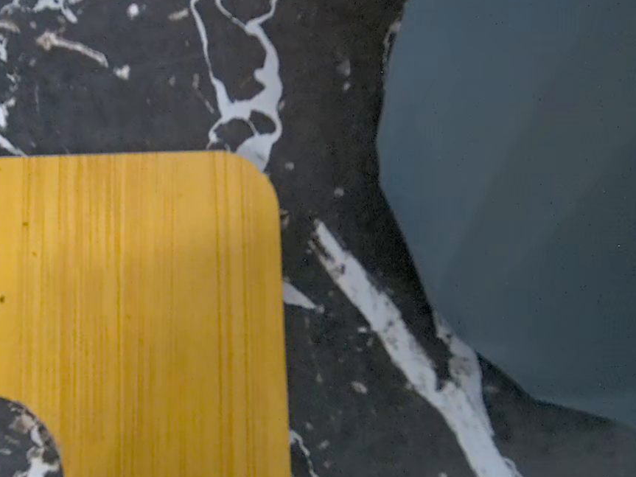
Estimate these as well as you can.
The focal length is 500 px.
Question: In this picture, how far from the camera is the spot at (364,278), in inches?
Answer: 4.2in from the camera.

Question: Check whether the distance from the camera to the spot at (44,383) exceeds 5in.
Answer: no

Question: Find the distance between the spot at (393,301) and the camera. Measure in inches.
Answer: Approximately 4.2in.

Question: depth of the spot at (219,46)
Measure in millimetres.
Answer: Looks like 113mm.

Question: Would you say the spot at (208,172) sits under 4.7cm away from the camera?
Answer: no

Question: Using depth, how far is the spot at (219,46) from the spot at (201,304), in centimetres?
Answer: Estimated: 5.4cm.

